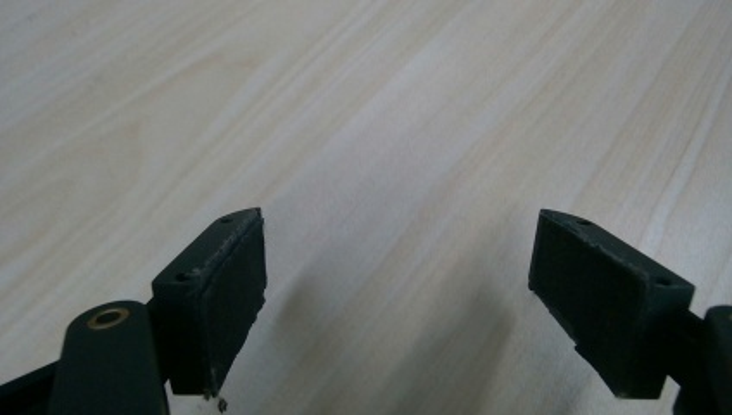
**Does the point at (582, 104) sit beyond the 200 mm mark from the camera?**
No.

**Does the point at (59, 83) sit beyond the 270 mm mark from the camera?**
No.

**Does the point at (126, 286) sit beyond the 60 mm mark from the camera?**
Yes.

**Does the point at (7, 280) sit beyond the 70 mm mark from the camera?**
Yes.

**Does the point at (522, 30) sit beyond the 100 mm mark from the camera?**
Yes.

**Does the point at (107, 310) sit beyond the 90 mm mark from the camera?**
No.

